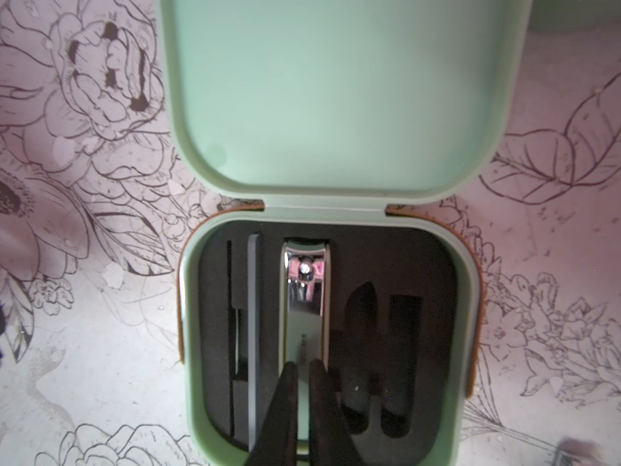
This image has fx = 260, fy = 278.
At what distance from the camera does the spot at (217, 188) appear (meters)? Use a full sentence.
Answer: The camera sees the spot at (217, 188) at a depth of 0.090 meters.
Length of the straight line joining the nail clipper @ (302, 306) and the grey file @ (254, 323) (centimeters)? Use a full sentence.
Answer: The nail clipper @ (302, 306) and the grey file @ (254, 323) sit about 2.1 centimeters from each other.
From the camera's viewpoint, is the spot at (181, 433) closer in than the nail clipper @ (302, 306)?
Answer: No.
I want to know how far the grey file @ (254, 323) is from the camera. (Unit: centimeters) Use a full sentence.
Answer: The distance from the camera to the grey file @ (254, 323) is 10.4 centimeters.
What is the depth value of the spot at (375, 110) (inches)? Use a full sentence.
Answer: The spot at (375, 110) appears at a camera distance of 3.3 inches.
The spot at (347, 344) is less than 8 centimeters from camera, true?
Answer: No.
